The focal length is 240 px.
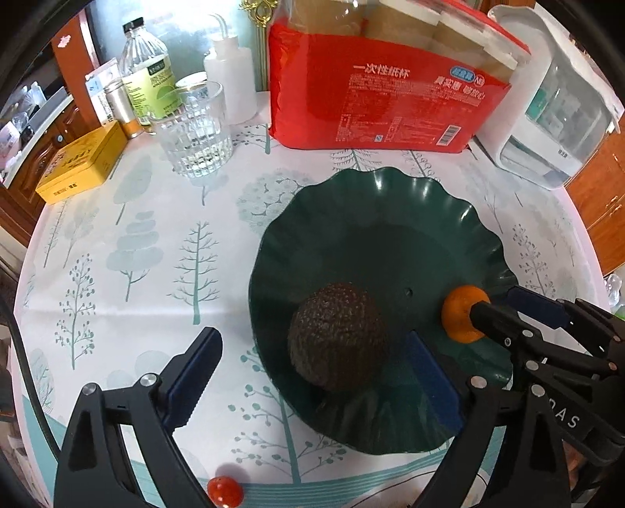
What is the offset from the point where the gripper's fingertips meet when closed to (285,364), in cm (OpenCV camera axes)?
(-1.6, 2.8, 1.1)

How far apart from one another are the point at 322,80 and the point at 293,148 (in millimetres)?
101

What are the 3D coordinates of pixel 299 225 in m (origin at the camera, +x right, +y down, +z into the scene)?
(-0.009, -0.031, 0.190)

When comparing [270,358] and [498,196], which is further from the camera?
[498,196]

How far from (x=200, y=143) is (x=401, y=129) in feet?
0.725

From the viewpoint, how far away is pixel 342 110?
198 mm

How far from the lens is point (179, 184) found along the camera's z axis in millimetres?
228

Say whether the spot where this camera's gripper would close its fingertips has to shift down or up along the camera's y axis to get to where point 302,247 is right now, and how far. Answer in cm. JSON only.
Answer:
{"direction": "up", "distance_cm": 4.9}

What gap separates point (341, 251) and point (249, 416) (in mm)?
148

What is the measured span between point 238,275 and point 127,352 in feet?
0.413

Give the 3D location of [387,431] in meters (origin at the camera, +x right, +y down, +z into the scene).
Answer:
(0.053, 0.115, 0.131)

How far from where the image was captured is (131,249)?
0.192 m

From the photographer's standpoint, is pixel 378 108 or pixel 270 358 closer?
pixel 270 358

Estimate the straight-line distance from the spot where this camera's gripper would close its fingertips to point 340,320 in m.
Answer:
0.020

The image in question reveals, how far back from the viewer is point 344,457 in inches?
5.31

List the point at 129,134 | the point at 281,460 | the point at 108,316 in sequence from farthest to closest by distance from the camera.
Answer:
the point at 129,134
the point at 108,316
the point at 281,460

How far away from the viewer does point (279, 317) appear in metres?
0.158

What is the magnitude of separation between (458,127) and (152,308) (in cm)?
38.7

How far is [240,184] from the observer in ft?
0.753

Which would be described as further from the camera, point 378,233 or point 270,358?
point 378,233

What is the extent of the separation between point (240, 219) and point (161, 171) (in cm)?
14.0

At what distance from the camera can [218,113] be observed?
0.194 meters

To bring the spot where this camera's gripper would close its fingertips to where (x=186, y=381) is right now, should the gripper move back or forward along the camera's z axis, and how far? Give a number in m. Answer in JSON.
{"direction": "back", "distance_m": 0.057}

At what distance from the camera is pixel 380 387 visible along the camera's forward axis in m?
0.154

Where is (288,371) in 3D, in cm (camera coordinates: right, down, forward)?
(-1.4, 6.6, 14.0)

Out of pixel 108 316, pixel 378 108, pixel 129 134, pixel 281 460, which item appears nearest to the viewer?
pixel 281 460

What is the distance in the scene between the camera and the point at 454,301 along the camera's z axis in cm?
15.5
